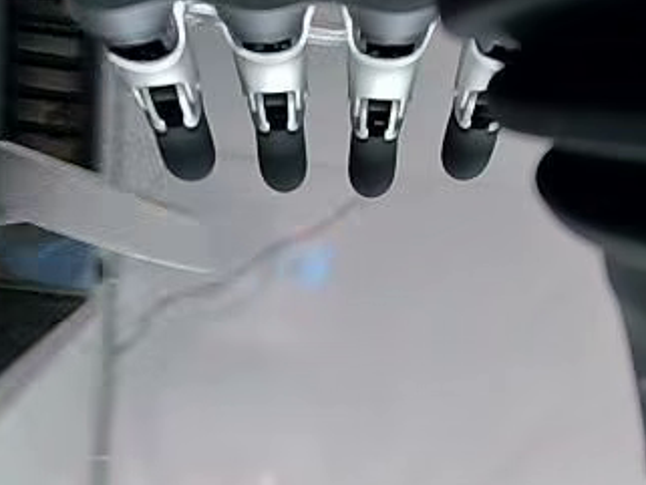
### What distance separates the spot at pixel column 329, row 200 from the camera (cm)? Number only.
78.7

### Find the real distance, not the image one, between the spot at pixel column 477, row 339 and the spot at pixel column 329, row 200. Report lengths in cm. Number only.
27.7

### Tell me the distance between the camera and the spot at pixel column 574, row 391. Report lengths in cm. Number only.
86.1

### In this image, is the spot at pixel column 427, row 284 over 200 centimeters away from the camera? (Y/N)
N

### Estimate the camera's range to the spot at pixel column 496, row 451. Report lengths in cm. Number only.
85.2

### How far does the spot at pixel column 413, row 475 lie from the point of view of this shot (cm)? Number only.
83.6

